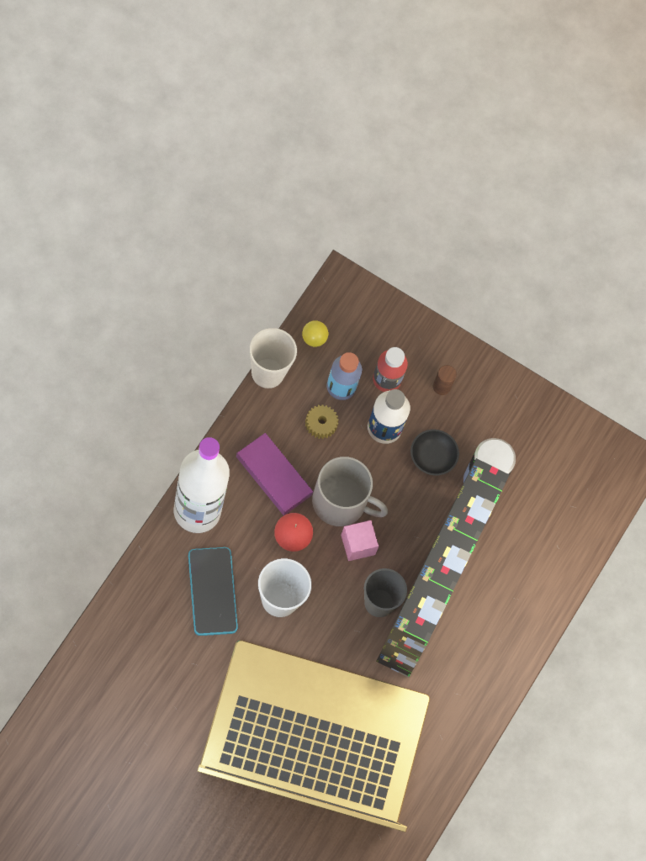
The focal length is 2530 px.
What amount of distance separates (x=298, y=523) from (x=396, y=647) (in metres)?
0.27

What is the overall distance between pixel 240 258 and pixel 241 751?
1289mm

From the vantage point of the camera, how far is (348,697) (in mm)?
3958

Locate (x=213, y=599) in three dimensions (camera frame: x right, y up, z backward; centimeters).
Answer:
(-17.3, -26.6, -399.4)

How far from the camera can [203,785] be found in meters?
3.90

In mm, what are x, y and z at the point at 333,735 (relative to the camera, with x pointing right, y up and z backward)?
(16, -474, -3934)

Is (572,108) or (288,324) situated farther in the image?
(572,108)

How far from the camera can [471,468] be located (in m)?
3.91

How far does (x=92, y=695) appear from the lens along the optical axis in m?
3.93

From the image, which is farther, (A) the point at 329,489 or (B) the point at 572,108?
(B) the point at 572,108

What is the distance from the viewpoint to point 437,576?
3.84 m

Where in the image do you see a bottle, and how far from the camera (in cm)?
(390,369), 408.1 cm

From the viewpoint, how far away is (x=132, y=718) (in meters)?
3.92

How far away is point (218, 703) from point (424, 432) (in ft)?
1.85

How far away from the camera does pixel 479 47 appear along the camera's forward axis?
511.2 centimetres

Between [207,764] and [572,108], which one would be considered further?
[572,108]

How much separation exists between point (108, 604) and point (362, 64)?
1.54 metres

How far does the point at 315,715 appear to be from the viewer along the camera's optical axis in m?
3.94

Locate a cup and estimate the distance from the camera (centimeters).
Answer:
[283,587], 401.7 centimeters
